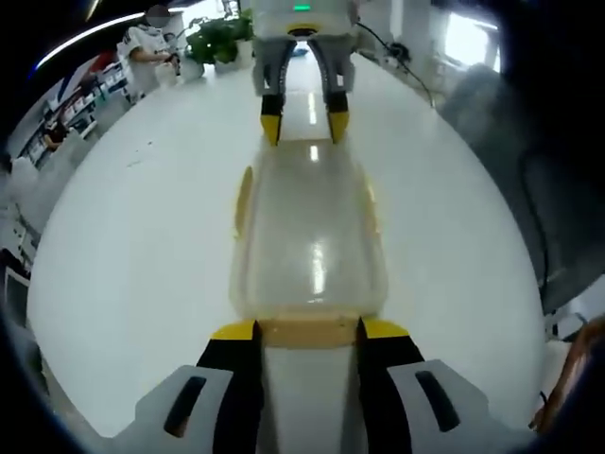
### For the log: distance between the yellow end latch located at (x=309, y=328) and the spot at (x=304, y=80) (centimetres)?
~49.5 centimetres

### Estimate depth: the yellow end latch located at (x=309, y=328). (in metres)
About 0.108 metres from the camera.

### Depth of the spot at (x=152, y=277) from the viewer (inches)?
That's 5.4 inches.

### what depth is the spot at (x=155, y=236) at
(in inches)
The depth is 6.4 inches.

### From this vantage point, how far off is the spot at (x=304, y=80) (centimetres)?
Approximately 38.6 centimetres.

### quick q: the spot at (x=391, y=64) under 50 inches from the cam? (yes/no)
no

